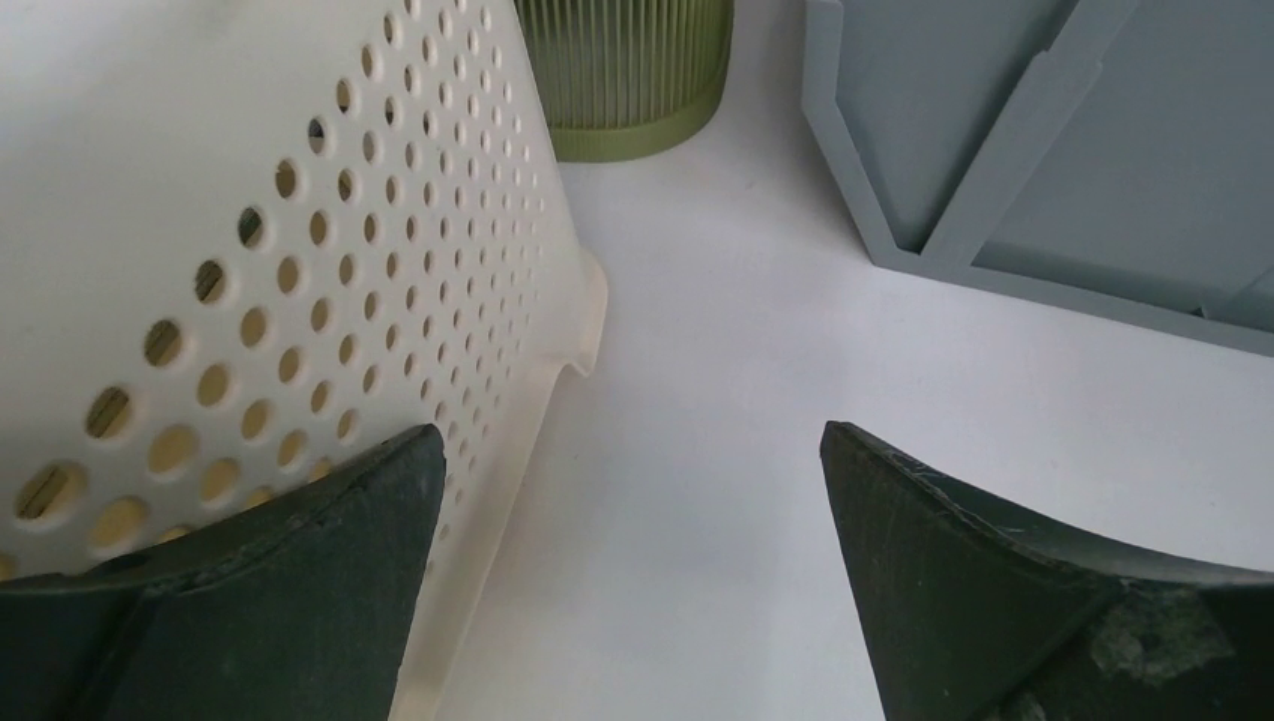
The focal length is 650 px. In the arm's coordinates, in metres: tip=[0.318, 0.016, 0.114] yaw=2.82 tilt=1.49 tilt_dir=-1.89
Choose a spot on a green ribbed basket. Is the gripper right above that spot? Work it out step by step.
Green ribbed basket: pixel (630, 56)
Spot straight below the gripper: (628, 577)
Offset right in the image ≈ -0.002 m
Offset up in the image ≈ 0.221 m
Image right, in the arm's axes = (cos(yaw), sin(yaw)) = (cos(2.82), sin(2.82)) = (-0.949, 0.316)
Image up, in the arm's axes = (-sin(yaw), cos(yaw)) = (-0.316, -0.949)
Move = offset right * image right + offset up * image up = -0.002 * (-0.949, 0.316) + 0.221 * (-0.316, -0.949) = (-0.068, -0.210) m
Target = tip + move = (0.318, 0.016) + (-0.068, -0.210) = (0.250, -0.194) m
Length of the move = sqrt((-0.068)^2 + (-0.210)^2) = 0.221 m
Lined up (within 0.02 m)? 0.221 >= 0.02, so no
